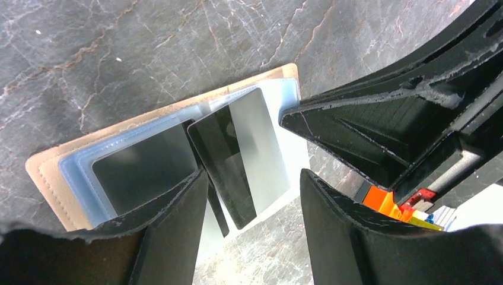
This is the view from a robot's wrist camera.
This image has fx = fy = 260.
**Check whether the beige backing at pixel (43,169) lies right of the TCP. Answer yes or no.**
no

